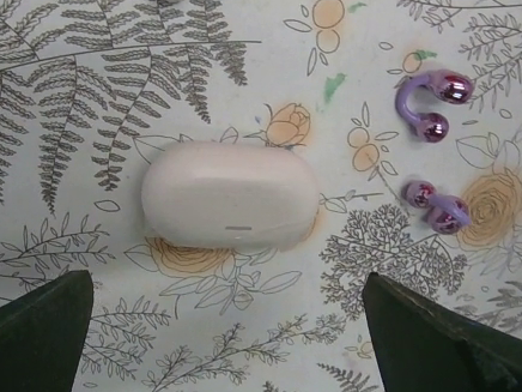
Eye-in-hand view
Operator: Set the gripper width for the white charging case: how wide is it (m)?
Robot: 0.037
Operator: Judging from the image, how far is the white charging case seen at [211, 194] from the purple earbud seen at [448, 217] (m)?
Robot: 0.112
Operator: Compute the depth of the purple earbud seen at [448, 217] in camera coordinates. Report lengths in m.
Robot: 0.208
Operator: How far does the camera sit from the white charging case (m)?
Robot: 0.165
